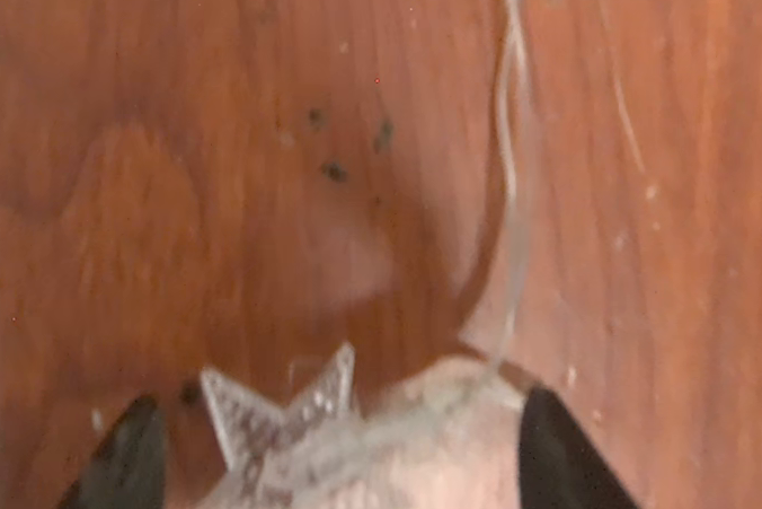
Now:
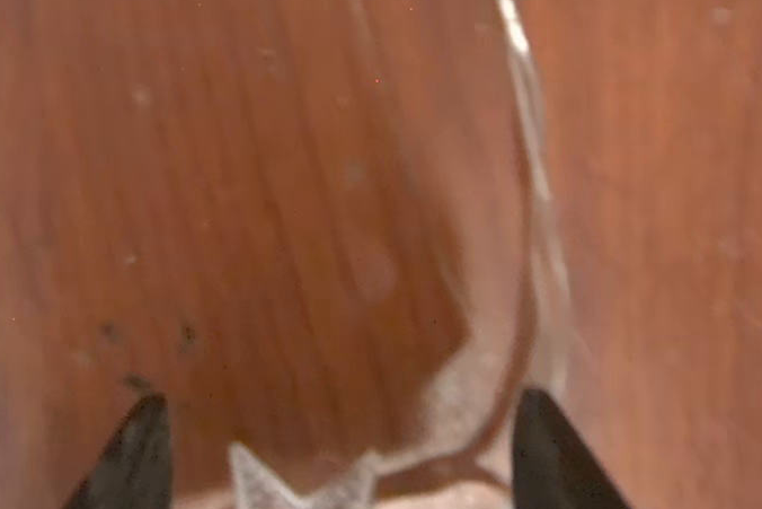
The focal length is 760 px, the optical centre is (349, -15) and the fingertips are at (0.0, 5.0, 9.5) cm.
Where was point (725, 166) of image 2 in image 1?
out of view
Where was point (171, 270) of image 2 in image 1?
[379, 63]
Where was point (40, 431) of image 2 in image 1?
[237, 206]
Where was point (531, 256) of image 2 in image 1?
[700, 98]
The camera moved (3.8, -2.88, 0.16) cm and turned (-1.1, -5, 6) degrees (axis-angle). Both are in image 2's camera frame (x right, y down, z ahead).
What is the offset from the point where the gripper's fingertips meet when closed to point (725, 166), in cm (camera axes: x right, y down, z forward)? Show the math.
Match in image 1: out of view, so can't triangulate
Depth ≈ 11.4 cm
Right of the camera ≈ 5.6 cm
Down from the camera ≈ 2.5 cm
From the fingertips = (right, down, depth) − fingertips = (5.6, 2.5, 11.4) − (0.0, 5.0, 9.5) = (5.6, -2.5, 1.9) cm
Between the fingers? no
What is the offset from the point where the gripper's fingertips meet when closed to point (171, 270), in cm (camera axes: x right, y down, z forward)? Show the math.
Match in image 1: (379, 63)
Lens distortion: small
Without the rotation = (379, 63) rotated by (1.1, 5, -6) degrees = (453, 42)
Disparity in x = 453 − 171 = 282 px
Pixels from centre = 453 − 349 = 104 px
Depth = (focal length × move right − pixels from centre × move ahead) ÷ disparity = (760 × 3.8 − 104 × 0.16) ÷ 282 = (2888 − 16.64) ÷ 282 = 2871.36 ÷ 282 = 10.2 cm
Right of the camera ≈ -2.4 cm
Down from the camera ≈ 3.6 cm
From the fingertips = (right, down, depth) − fingertips = (-2.4, 3.6, 10.2) − (0.0, 5.0, 9.5) = (-2.4, -1.4, 0.7) cm
Between the fingers? maybe
